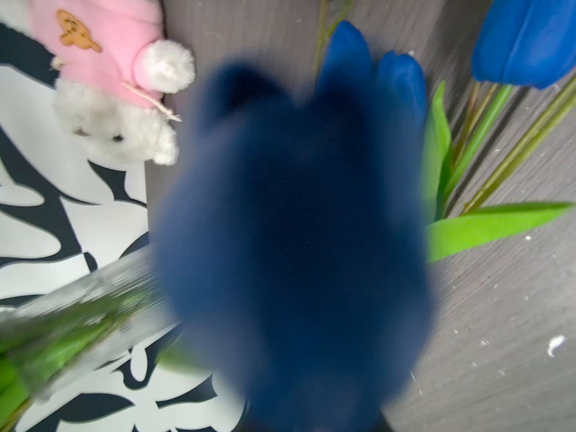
Q: The dark-blue bloom @ [534, 38] and the plush toy, which one is more close to the robot fingers? Answer in a sentence.
A: It's the dark-blue bloom.
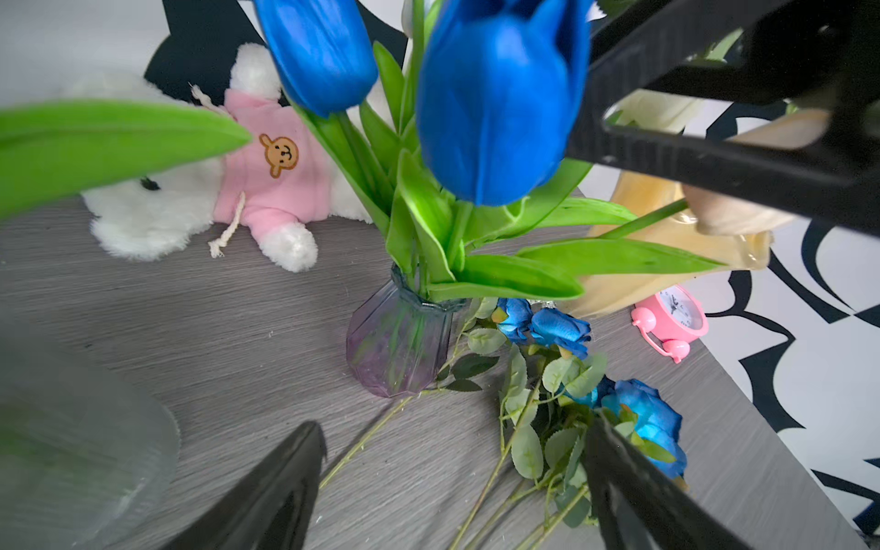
Q: The leaf @ [84, 136] and the blue bloom @ [557, 329], which one is more close to the robot fingers? Answer in a sentence.
A: It's the leaf.
